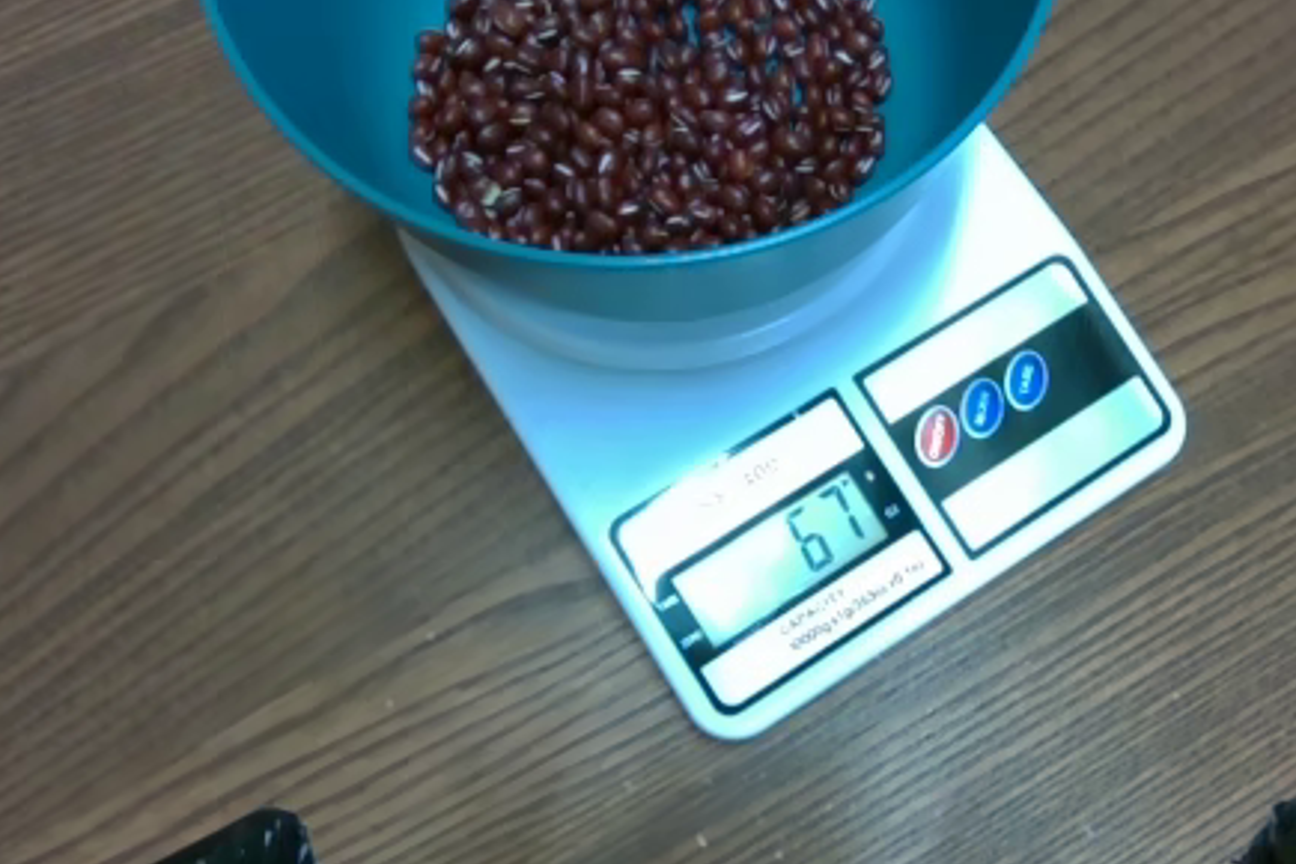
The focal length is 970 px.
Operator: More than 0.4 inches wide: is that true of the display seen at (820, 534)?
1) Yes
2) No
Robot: 1
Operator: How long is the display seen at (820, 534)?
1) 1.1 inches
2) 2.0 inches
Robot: 2
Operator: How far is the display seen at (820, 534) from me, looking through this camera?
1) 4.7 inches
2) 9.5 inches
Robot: 2
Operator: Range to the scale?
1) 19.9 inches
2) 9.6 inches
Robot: 2
